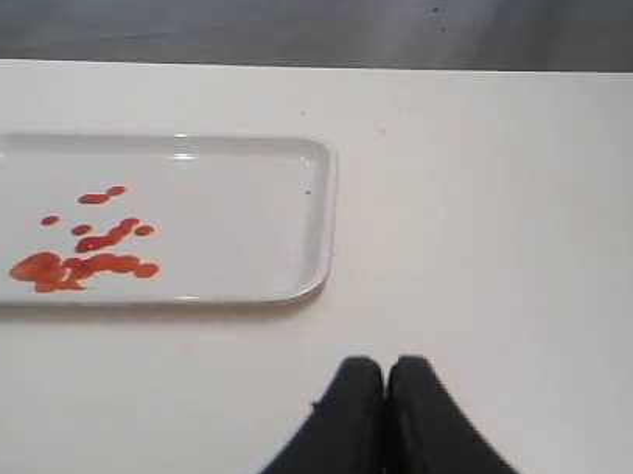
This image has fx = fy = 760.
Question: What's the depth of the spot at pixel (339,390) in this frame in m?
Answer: about 0.104 metres

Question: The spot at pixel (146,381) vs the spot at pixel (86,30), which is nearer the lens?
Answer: the spot at pixel (146,381)

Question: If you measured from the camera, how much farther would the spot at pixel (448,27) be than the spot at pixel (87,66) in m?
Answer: about 0.468 metres

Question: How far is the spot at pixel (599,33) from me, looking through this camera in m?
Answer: about 1.174 metres

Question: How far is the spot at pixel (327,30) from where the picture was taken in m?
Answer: about 1.210 metres

